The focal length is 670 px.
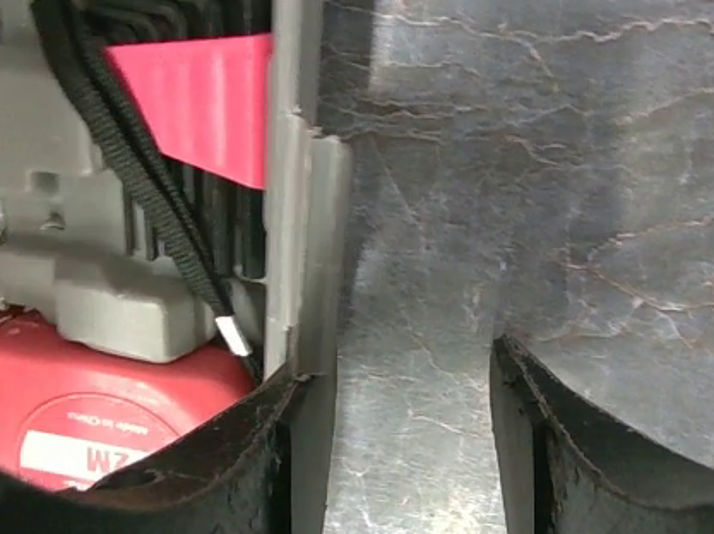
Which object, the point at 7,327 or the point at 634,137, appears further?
the point at 7,327

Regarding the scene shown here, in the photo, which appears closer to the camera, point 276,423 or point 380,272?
point 276,423

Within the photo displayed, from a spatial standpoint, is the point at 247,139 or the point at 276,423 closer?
the point at 276,423

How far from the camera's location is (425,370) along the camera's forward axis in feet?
0.51

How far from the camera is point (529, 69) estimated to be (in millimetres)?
127

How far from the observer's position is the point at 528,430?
0.09 m

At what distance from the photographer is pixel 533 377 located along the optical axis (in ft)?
0.37

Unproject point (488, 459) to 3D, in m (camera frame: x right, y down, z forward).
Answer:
(0.032, 0.047, 0.162)

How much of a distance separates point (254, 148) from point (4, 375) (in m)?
0.07

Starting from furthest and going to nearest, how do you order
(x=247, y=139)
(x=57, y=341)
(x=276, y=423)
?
(x=57, y=341) > (x=247, y=139) > (x=276, y=423)

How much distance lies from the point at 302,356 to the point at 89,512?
3.52 inches

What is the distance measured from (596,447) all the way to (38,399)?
4.59 inches

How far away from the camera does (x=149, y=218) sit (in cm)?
13.5

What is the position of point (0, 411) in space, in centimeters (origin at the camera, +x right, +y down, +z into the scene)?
(-7.6, 3.1, 15.0)

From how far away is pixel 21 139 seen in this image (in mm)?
133

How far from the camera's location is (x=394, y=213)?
0.470 ft

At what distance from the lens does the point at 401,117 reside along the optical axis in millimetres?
135

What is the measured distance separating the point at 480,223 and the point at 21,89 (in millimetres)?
91

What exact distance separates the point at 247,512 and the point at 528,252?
3.51 inches

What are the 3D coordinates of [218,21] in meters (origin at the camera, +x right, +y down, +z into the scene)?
(-0.024, -0.043, 0.120)

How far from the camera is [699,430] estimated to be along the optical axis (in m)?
0.15

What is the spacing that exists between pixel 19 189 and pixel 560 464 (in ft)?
0.38

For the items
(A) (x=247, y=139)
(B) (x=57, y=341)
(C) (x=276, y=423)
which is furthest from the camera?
(B) (x=57, y=341)
